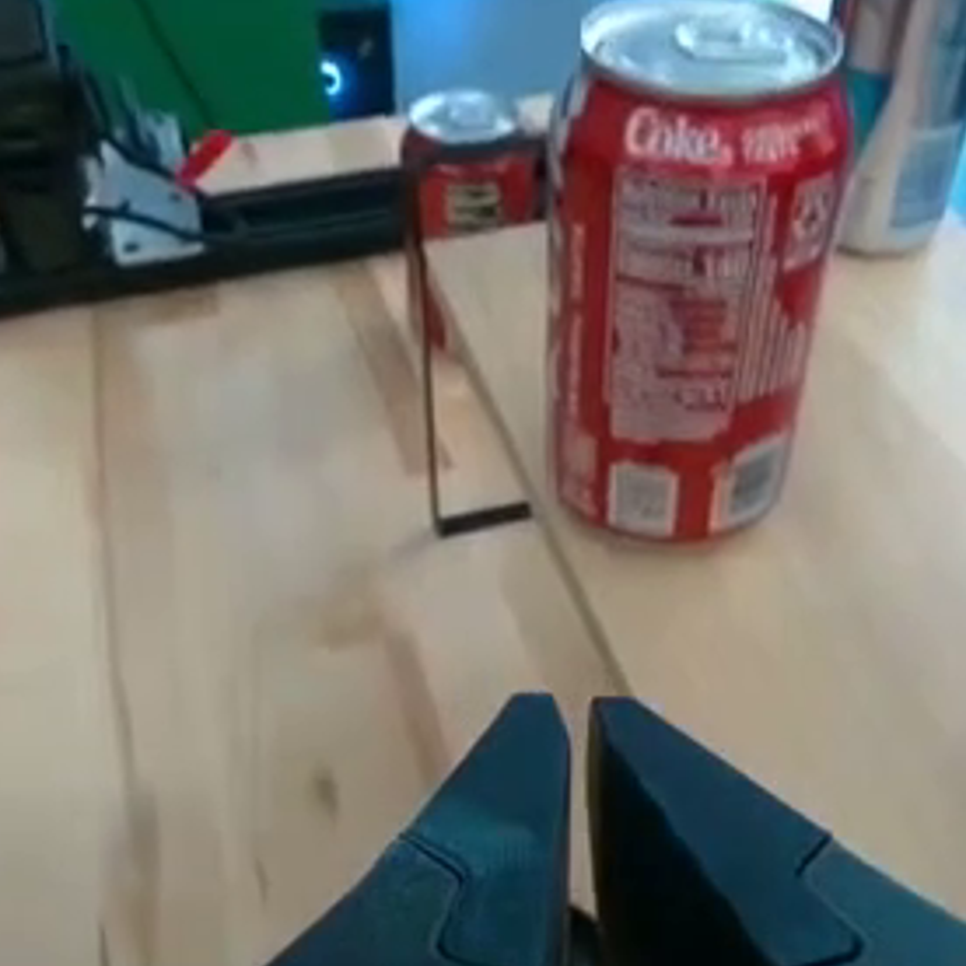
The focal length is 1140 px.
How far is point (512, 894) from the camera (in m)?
0.067
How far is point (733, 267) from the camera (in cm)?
23.6
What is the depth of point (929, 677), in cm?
27.1
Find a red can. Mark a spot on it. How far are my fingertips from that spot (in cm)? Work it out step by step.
Where the fingertips would meet: pixel (600, 753), depth ≈ 10.9 cm
Red can: pixel (701, 145), depth ≈ 22.1 cm
Ahead = object depth − fingertip depth = 22.1 − 10.9 = 11.2 cm
Right of the fingertips ≈ 3.1 cm
Down from the fingertips ≈ -10.0 cm
Straight-line distance = √(ahead² + right² + down²) = √(11.2² + 3.1² + (-10.0)²) = 15.3 cm
